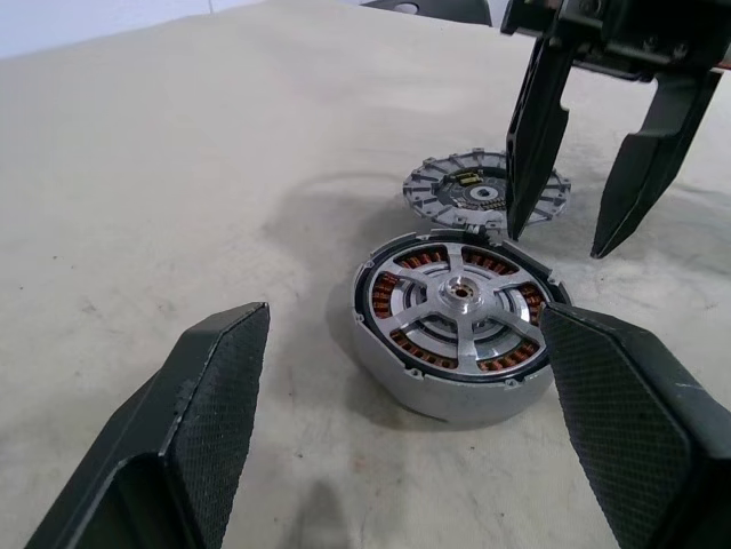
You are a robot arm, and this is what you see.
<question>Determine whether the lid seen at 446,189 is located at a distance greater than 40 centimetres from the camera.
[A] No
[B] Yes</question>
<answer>A</answer>
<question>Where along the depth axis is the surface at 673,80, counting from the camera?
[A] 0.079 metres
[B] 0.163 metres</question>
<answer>B</answer>
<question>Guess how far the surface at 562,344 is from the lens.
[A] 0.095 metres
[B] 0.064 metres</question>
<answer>A</answer>
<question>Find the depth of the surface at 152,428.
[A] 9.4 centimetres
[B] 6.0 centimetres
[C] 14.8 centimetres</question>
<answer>B</answer>
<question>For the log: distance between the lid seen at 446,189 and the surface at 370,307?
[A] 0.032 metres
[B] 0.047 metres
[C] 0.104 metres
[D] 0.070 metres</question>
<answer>C</answer>
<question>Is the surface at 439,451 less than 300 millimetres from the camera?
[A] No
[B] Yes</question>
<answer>B</answer>
